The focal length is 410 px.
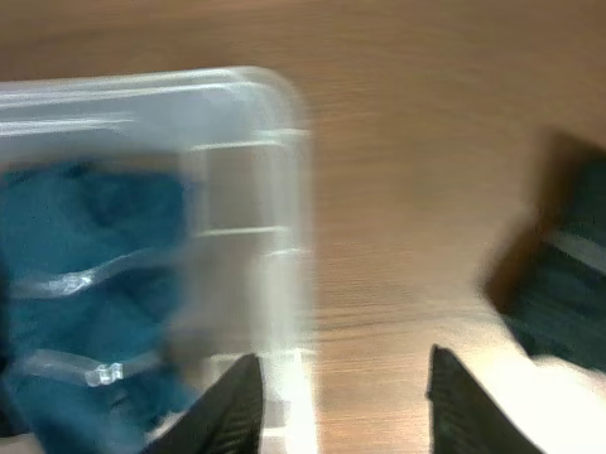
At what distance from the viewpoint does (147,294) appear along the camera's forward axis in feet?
0.91

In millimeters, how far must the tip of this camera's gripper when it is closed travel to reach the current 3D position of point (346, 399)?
274

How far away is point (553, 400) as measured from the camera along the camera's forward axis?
1.076ft

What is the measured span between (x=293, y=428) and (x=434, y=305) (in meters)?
0.16

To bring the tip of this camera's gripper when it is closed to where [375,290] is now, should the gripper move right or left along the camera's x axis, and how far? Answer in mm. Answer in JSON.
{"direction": "right", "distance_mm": 54}

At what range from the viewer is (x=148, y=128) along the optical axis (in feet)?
1.09

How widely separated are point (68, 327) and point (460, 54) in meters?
0.35

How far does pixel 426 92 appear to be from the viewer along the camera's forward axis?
1.047ft

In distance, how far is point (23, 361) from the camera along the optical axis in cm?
29.9

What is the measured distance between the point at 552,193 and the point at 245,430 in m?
0.32

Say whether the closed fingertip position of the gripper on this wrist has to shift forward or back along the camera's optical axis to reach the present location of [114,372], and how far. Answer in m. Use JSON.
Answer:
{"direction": "forward", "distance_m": 0.179}

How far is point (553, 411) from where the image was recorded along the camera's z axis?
0.33 meters

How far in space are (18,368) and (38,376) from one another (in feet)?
0.07

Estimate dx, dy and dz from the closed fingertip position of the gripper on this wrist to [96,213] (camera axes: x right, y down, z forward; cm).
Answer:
(-13.0, -4.3, 16.0)

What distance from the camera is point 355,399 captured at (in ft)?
1.12

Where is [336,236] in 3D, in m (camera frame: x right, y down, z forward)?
(0.028, 0.008, 0.334)

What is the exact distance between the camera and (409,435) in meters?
0.34

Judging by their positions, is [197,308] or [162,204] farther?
[197,308]

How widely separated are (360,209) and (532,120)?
0.505ft

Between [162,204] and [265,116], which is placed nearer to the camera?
[162,204]

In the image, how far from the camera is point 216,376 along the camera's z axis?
35.0cm

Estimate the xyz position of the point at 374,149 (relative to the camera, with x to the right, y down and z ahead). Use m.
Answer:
(0.058, -0.062, 0.326)

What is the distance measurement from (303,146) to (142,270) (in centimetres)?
15.2

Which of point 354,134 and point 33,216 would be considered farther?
point 354,134

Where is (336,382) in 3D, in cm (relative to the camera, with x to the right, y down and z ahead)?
(2.9, 13.1, 34.3)
